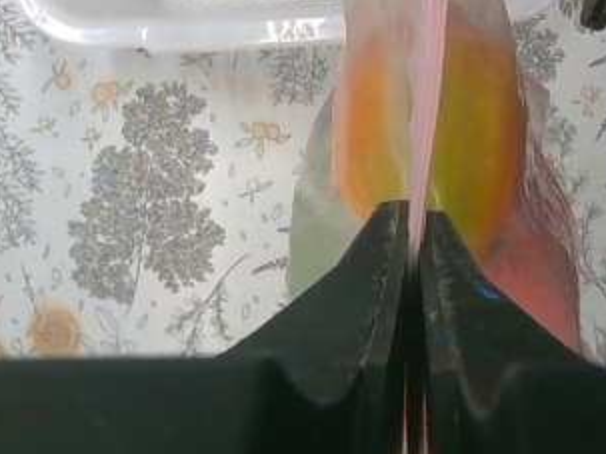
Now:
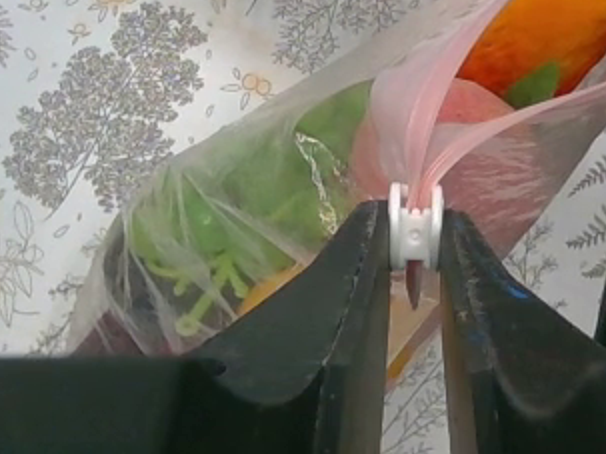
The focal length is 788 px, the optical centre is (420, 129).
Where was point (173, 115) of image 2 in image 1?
[200, 185]
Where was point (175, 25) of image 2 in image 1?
[172, 100]
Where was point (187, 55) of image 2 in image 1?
[193, 125]
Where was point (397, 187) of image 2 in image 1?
moved
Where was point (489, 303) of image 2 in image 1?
on the gripper
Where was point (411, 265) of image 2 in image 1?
moved
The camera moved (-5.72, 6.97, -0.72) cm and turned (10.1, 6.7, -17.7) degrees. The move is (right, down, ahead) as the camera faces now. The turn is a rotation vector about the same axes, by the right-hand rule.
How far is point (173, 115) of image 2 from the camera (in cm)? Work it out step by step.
Same point in image 1: (200, 185)
Lens distortion: small
Without the rotation = (200, 185) rotated by (-10.1, -6.7, 17.7) degrees = (63, 241)
Shift in y = 241 - 115 = 126 px
Pixels from centre = 241 - 129 = 112 px
Depth = (focal length · move down - pixels from centre · move ahead) / shift = (788 · 6.97 - 112 · (-0.72)) / 126 = (5492.36 - (-80.64)) / 126 = 5573 / 126 = 44.2 cm
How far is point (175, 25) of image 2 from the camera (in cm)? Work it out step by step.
Same point in image 1: (172, 100)
Lens distortion: small
Without the rotation = (172, 100) rotated by (-10.1, -6.7, 17.7) degrees = (68, 147)
Shift in y = 147 - 25 = 122 px
Pixels from centre = 147 - 129 = 18 px
Depth = (focal length · move down - pixels from centre · move ahead) / shift = (788 · 6.97 - 18 · (-0.72)) / 122 = (5492.36 - (-12.96)) / 122 = 5505.32 / 122 = 45.1 cm
